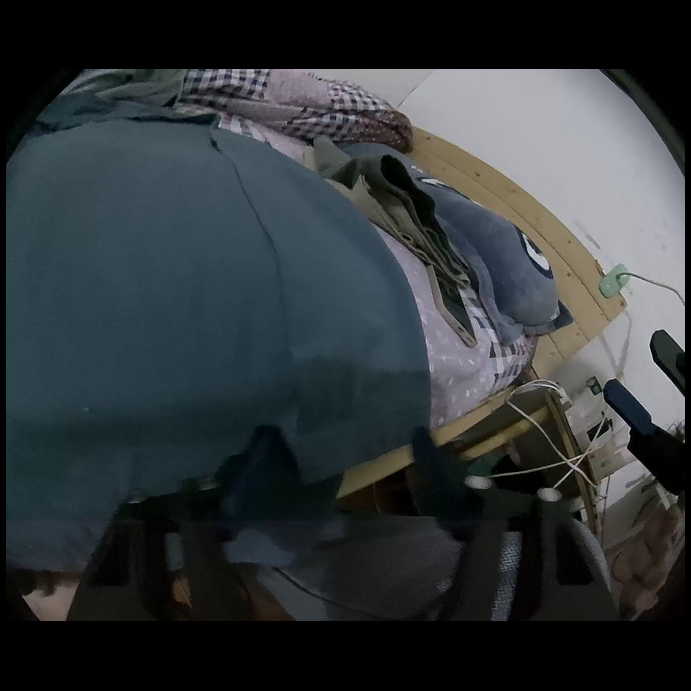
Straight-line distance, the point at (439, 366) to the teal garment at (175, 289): 8 in.
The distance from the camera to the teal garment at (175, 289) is 3 in.
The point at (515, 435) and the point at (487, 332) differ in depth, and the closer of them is the point at (487, 332).
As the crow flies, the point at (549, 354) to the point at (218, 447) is 32 in.
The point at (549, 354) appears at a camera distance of 22 in.
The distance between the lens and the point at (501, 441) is 18 in.
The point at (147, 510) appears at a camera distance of 2 in.
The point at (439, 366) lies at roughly 8 in from the camera.
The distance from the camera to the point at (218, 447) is 4 in.
